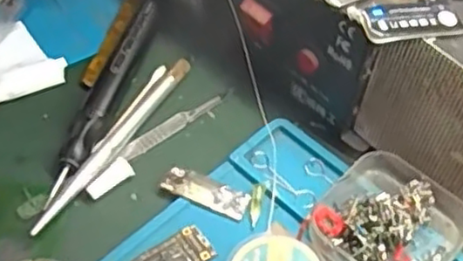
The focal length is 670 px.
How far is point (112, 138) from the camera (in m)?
0.34
